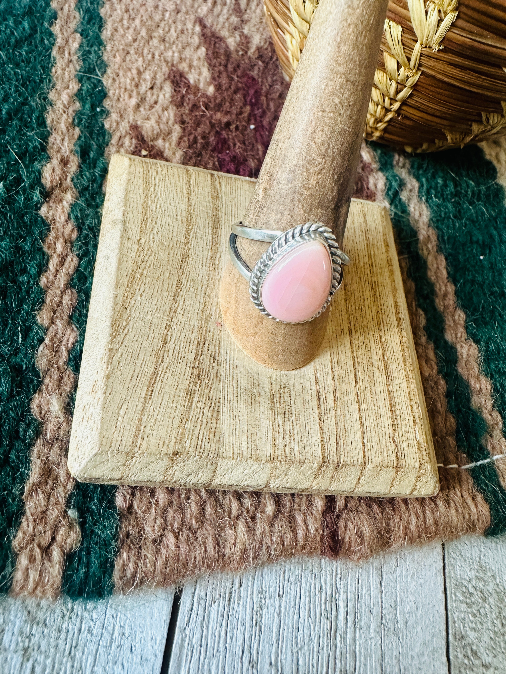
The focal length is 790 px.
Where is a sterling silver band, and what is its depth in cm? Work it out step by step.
Location: (281, 249)
Edges: (230, 256), (347, 256)
Size in the image = 347 - 230 = 117 px
Actual size ≈ 2.1 cm
Distance = focal length * actual size / size in the image = 790 * 2.1 / 117 = 14.2 cm
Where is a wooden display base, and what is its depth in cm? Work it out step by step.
Location: (211, 384)
Edges: (95, 276), (435, 468)
Size in the image = sqrt((435 - 95)^2 + (468 - 276)^2) = 390 px
Actual size ≈ 7.7 cm
Distance = focal length * actual size / size in the image = 790 * 7.7 / 390 = 15.6 cm
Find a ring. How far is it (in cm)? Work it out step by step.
Location: (292, 269)
Edges: (228, 250), (341, 283)
Size in the image = sqrt((341 - 228)^2 + (283 - 250)^2) = 118 px
Actual size ≈ 2.1 cm
Distance = focal length * actual size / size in the image = 790 * 2.1 / 118 = 14.1 cm
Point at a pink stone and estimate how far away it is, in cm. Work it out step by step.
Location: (298, 283)
Edges: (275, 317), (322, 244)
Size in the image = sqrt((322 - 275)^2 + (317 - 244)^2) = 87 px
Actual size ≈ 1.6 cm
Distance = focal length * actual size / size in the image = 790 * 1.6 / 87 = 14.5 cm
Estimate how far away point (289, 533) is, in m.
0.167
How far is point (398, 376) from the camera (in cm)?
16.6
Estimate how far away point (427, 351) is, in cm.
19.5
